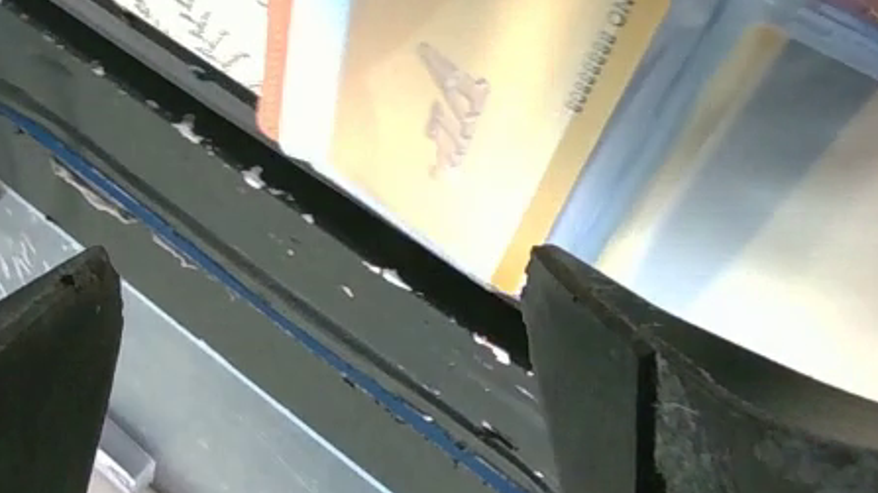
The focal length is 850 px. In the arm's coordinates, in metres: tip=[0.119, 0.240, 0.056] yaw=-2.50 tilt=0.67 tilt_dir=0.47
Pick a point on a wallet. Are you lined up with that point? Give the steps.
Wallet: pixel (580, 71)
Where the gripper would land, going straight down: (447, 135)
Gap right in the image ≈ 0.023 m
Gap up in the image ≈ 0.027 m
Image right, in the arm's axes = (cos(yaw), sin(yaw)) = (cos(-2.50), sin(-2.50)) = (-0.801, -0.598)
Image up, in the arm's axes = (-sin(yaw), cos(yaw)) = (0.598, -0.801)
Move = gap right × image right + gap up × image up = 0.023 × (-0.801, -0.598) + 0.027 × (0.598, -0.801) = (-0.002, -0.035) m
New position = tip + move = (0.119, 0.240) + (-0.002, -0.035) = (0.117, 0.205) m
Distance to move = √((-0.002)² + (-0.035)²) = 0.035 m
Lined up (within 0.02 m)? 0.035 ≥ 0.02, so no
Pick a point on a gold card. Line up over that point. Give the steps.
Gold card: pixel (505, 20)
Where the gripper would land, going straight down: (447, 135)
Gap right in the image ≈ 0.008 m
Gap up in the image ≈ 0.031 m
Image right, in the arm's axes = (cos(yaw), sin(yaw)) = (cos(-2.50), sin(-2.50)) = (-0.801, -0.598)
Image up, in the arm's axes = (-sin(yaw), cos(yaw)) = (0.598, -0.801)
Move = gap right × image right + gap up × image up = 0.008 × (-0.801, -0.598) + 0.031 × (0.598, -0.801) = (0.012, -0.030) m
New position = tip + move = (0.119, 0.240) + (0.012, -0.030) = (0.131, 0.210) m
Distance to move = √(0.012² + (-0.030)²) = 0.032 m
Lined up before the move (within 0.02 m)? 0.032 ≥ 0.02, so no
